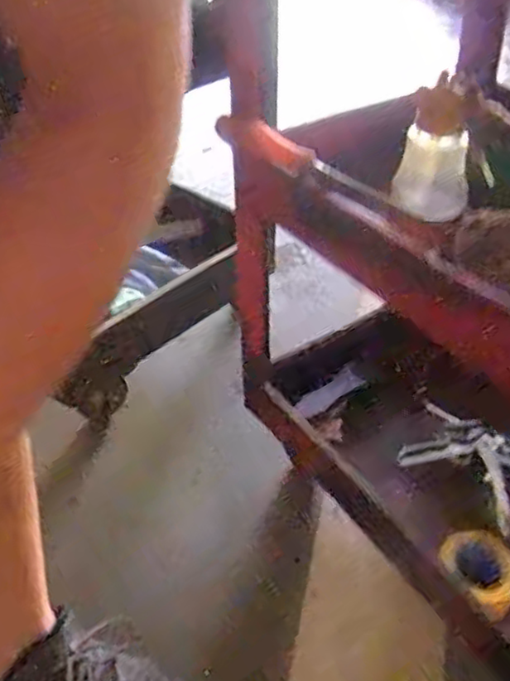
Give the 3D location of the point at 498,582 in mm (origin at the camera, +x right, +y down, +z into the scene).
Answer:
(207, 201, 586)

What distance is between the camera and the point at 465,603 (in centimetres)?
59.6

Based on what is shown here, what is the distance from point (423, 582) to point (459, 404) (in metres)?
0.182

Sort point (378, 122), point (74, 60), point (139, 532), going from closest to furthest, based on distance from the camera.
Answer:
1. point (74, 60)
2. point (378, 122)
3. point (139, 532)

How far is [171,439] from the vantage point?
0.887m

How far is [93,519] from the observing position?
2.867 ft

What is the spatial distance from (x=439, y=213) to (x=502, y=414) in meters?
0.256

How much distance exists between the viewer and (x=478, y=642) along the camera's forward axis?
1.930ft

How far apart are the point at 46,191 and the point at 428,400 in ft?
1.597

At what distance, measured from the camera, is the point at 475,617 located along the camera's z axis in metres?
0.589

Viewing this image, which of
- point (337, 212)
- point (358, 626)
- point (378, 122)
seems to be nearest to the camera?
point (337, 212)

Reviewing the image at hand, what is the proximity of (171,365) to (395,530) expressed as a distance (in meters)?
0.391

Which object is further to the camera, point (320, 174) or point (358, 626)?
point (358, 626)

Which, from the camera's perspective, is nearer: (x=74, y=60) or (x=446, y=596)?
(x=74, y=60)

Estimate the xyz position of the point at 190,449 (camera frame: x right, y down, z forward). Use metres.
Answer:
(-0.080, 0.134, 0.875)

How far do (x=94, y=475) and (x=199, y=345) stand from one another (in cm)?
21.0

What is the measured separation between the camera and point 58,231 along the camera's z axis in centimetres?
42.2

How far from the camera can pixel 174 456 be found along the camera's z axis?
0.880m

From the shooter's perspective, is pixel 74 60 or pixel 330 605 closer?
pixel 74 60

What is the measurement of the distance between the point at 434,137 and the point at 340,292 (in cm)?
54.5

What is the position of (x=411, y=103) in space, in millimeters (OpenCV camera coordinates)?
(127, -192, 513)

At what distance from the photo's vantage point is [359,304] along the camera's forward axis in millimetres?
1010

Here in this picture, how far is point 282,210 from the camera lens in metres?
0.564
